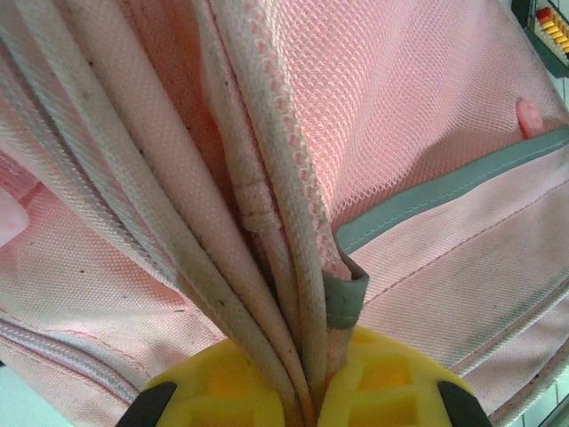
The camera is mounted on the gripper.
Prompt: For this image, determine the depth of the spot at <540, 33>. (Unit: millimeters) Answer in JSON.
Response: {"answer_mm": 435}

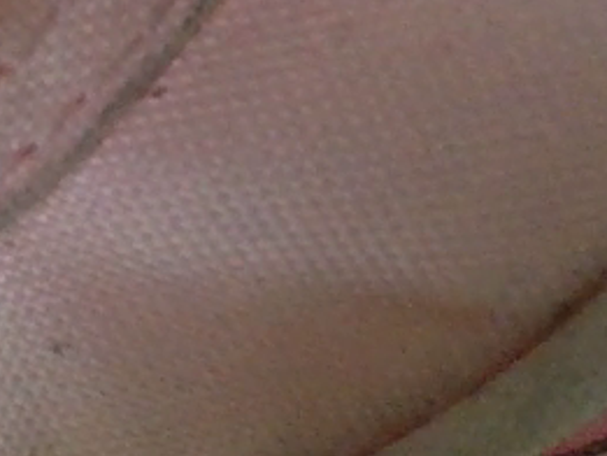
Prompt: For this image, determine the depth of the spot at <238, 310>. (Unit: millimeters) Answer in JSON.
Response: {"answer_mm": 62}

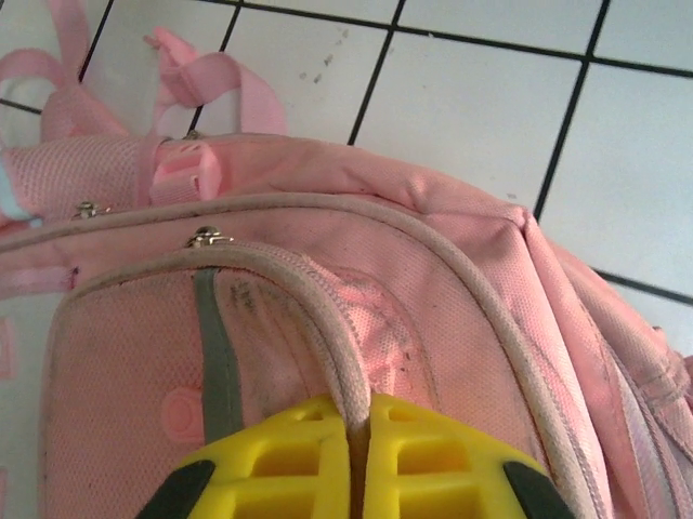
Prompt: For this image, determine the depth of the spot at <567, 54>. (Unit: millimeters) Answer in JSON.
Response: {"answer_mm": 207}

